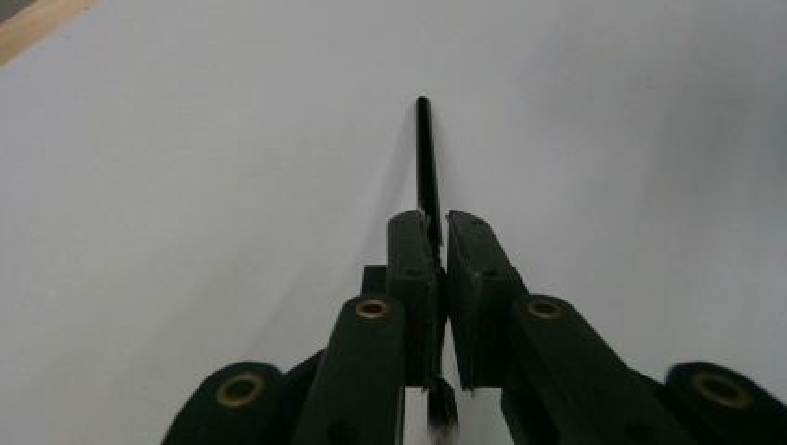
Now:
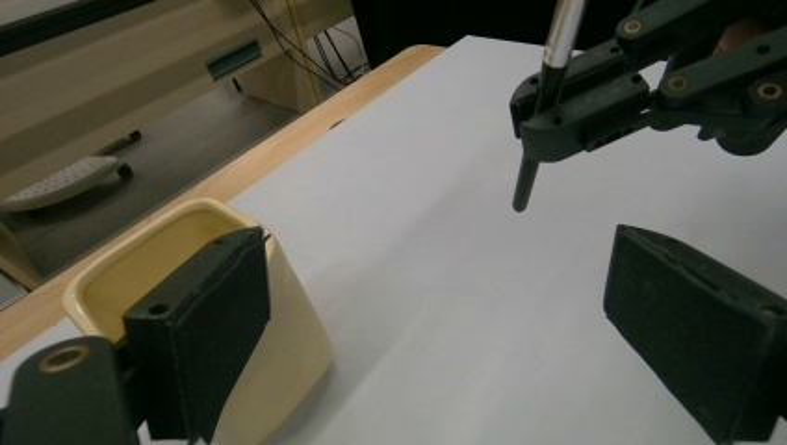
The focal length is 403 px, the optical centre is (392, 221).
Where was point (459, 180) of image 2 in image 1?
[174, 229]
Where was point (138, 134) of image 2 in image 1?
out of view
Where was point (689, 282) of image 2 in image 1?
on the gripper
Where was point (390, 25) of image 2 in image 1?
out of view
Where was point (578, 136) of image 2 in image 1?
moved
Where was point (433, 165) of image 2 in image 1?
[135, 187]
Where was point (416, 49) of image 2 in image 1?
out of view
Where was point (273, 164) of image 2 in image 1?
out of view
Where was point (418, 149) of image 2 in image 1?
[117, 143]
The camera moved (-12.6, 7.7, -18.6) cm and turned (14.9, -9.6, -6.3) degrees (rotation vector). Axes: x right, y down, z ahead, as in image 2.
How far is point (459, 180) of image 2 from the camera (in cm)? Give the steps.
In image 1: (174, 229)
Lens distortion: small
Corrected for the turn = (174, 229) rotated by (-14.9, 9.6, 6.3) degrees = (244, 312)
Shift in x = 244 - 459 = -215 px
Pixels from centre = 244 - 392 = -148 px
Depth = (focal length * move right - pixels from centre * move ahead) / shift = (403 * (-12.6) - (-148) * (-18.6)) / (-215) = (-5077.8 - 2752.8) / (-215) = -7830.6 / (-215) = 36.4 cm
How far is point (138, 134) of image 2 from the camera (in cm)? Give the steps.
In image 1: out of view, so can't triangulate
Depth by eye: about 188.6 cm
